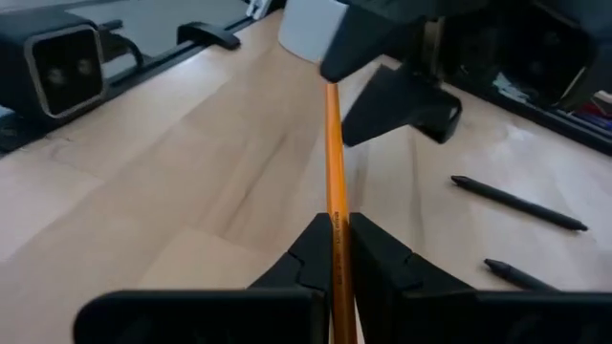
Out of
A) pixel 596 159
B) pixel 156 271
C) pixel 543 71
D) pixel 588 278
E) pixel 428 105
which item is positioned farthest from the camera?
pixel 596 159

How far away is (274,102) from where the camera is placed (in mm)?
277

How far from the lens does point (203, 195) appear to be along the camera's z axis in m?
0.175

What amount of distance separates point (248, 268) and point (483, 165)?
0.286 meters

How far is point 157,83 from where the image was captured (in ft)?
0.782

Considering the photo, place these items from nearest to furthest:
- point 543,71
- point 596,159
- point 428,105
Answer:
point 543,71 < point 428,105 < point 596,159

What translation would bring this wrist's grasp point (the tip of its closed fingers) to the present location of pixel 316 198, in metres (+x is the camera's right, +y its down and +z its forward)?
(-0.004, -0.003, 0.096)

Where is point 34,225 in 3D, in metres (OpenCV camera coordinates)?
(-0.118, 0.022, 0.132)

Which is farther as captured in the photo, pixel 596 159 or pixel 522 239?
pixel 596 159

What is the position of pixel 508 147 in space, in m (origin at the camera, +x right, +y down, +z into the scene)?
(0.259, -0.034, 0.396)

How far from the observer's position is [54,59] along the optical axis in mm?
154

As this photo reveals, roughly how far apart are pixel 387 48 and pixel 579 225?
289 millimetres

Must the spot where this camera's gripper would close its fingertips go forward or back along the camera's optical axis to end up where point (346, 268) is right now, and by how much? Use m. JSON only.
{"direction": "back", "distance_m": 0.019}

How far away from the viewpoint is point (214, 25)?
1.190ft

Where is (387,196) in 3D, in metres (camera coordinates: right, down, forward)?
(0.060, 0.017, 0.232)

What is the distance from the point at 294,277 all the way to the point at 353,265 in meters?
0.034

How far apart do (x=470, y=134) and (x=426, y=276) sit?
377 mm

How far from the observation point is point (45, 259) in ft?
0.407

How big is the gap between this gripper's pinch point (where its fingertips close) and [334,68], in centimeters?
7.3

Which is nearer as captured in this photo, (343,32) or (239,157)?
(343,32)

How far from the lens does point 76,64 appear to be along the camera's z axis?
167mm

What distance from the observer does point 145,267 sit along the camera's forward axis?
13.5 centimetres

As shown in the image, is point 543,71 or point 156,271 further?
point 543,71

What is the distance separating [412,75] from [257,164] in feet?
0.394

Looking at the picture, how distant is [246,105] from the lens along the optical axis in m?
0.259

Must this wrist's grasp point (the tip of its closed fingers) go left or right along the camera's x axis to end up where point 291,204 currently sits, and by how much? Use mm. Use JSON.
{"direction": "left", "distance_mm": 21}

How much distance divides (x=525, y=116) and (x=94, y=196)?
0.618 meters
